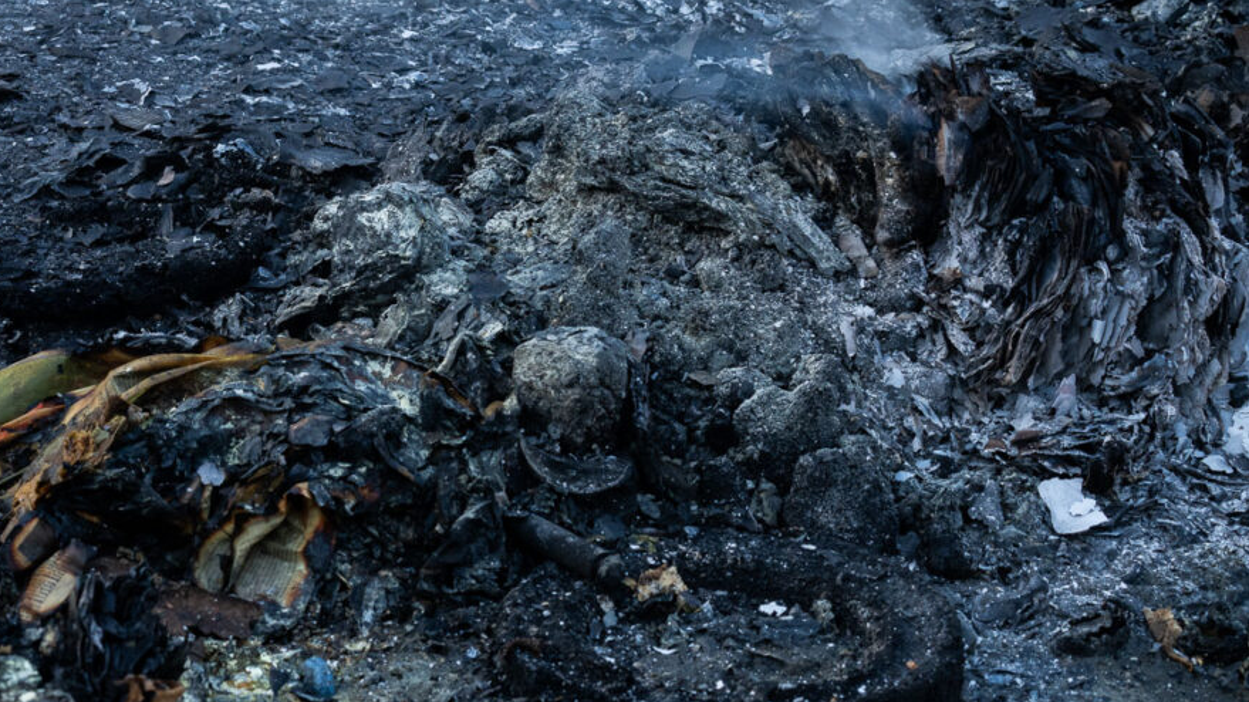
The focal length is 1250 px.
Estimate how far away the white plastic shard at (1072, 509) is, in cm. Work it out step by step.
Opposite edges: (1058, 478), (1081, 532)
True span ≈ 20.4 cm
Span in pixels = √((1081 − 1058)² + (532 − 478)²) = 59 px
Depth = focal length × true span / span in pixels = 1250 × 20.4 / 59 = 432.2 cm
